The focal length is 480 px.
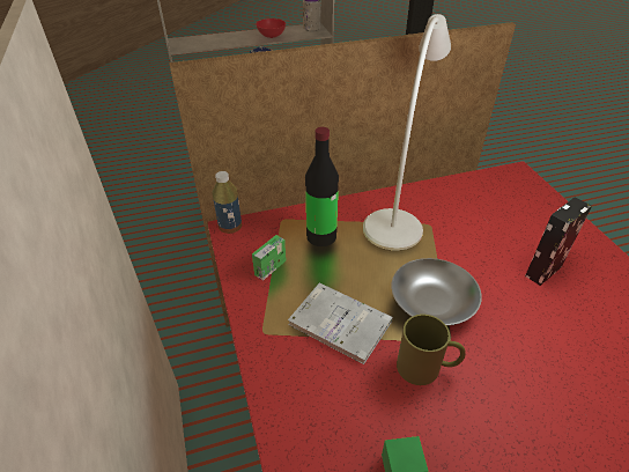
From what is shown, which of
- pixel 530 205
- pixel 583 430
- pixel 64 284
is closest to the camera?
pixel 64 284

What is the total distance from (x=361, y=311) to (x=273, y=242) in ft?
0.841

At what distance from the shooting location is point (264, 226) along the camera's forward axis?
125.7 centimetres

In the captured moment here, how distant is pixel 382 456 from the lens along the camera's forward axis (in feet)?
2.652

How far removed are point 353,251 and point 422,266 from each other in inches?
6.88

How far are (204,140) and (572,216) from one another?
0.947m

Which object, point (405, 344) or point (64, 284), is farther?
point (405, 344)

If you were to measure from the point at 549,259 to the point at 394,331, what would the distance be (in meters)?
0.377

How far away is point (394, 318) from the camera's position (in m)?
1.029

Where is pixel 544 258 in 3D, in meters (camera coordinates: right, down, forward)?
(0.505, 0.050, 1.055)

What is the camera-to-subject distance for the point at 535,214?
4.219ft

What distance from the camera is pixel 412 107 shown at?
103.8cm

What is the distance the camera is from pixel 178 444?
142.5cm

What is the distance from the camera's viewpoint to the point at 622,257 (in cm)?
116.4

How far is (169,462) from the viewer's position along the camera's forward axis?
1.210m

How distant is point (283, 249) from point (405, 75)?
666 mm

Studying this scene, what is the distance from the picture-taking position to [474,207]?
1.309m

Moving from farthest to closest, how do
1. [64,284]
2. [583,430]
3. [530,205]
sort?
[530,205] > [583,430] > [64,284]

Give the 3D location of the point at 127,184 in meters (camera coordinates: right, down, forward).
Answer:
(-1.007, -0.277, 2.623)

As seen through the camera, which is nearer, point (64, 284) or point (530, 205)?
point (64, 284)

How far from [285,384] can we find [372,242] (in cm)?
43.6

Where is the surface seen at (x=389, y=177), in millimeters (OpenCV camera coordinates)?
(255, -199, 1652)
